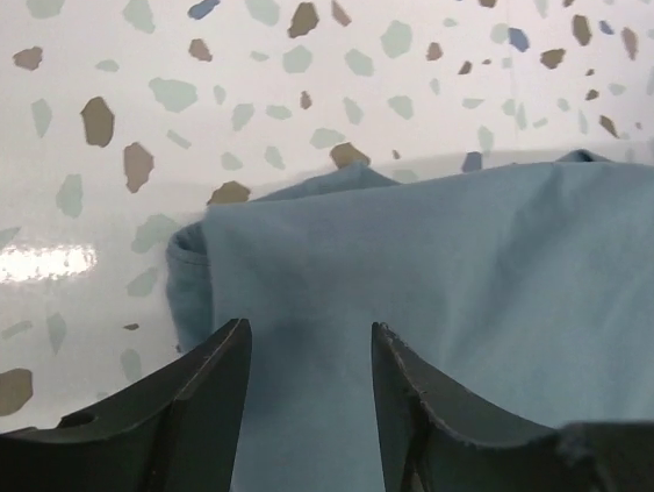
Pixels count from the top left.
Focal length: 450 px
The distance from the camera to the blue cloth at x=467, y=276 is 0.208 meters.
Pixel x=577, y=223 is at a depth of 0.233 meters.
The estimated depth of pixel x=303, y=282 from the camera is 0.177 meters.
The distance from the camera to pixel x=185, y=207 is 0.198 meters.
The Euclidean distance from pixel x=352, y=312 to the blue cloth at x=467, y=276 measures 0.061 meters.
